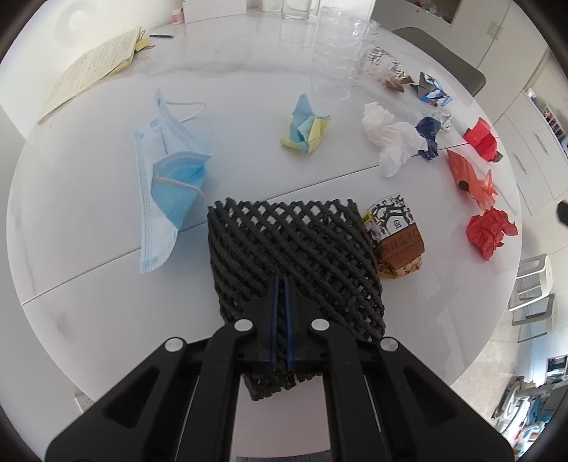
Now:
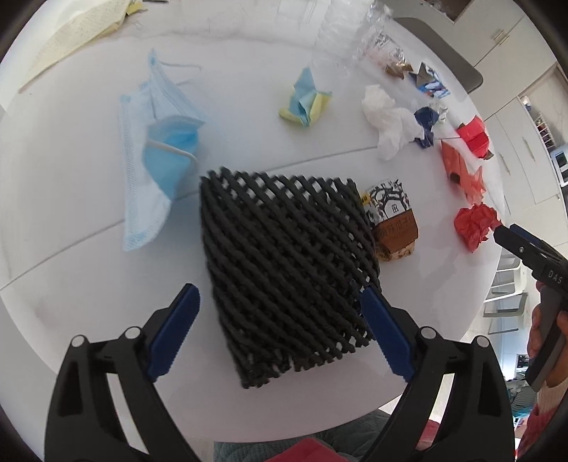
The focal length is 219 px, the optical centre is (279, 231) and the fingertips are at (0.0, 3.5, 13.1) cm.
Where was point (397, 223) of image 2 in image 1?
[400, 238]
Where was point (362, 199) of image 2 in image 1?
[364, 218]
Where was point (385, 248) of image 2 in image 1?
[390, 265]
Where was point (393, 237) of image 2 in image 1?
[397, 254]
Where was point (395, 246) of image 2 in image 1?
[400, 262]
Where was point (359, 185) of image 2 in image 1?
[360, 205]
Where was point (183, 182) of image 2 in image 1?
[190, 213]
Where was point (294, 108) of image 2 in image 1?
[294, 136]
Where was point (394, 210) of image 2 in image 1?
[397, 225]
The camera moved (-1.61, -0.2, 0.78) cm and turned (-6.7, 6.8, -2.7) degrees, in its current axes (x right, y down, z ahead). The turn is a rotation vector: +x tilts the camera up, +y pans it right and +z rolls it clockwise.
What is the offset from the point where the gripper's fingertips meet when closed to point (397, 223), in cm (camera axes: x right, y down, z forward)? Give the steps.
In image 1: (400, 238)
Lens distortion: significant, but it mostly cancels in the depth
Corrected for the turn = (400, 238) rotated by (6.7, -6.8, 2.7) degrees = (368, 217)
Shift in x = 368 - 397 = -29 px
Pixels from centre = 368 - 279 = 89 px
Depth = (focal length * move right - pixels from centre * move ahead) / shift = (219 * (-1.61) - 89 * 0.78) / (-29) = (-352.59 - 69.42) / (-29) = -422.01 / (-29) = 14.6 cm
Right of the camera ≈ 8.7 cm
Down from the camera ≈ -0.6 cm
From the fingertips = (right, down, depth) - fingertips = (8.7, -0.6, 14.6) - (0.0, 3.5, 13.1) = (8.7, -4.1, 1.5) cm
Would closing now pinch that exact spot? no
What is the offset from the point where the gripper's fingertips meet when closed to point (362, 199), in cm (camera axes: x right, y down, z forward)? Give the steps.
In image 1: (364, 218)
Lens distortion: small
Corrected for the turn = (364, 218) rotated by (6.7, -6.8, 2.7) degrees = (337, 196)
Shift in x = 337 - 362 = -25 px
Pixels from centre = 337 - 279 = 58 px
Depth = (focal length * move right - pixels from centre * move ahead) / shift = (219 * (-1.61) - 58 * 0.78) / (-25) = (-352.59 - 45.24) / (-25) = -397.83 / (-25) = 15.9 cm
Right of the camera ≈ 6.4 cm
Down from the camera ≈ -2.5 cm
From the fingertips = (right, down, depth) - fingertips = (6.4, -2.5, 15.9) - (0.0, 3.5, 13.1) = (6.4, -6.0, 2.8) cm
Would closing now pinch that exact spot? no
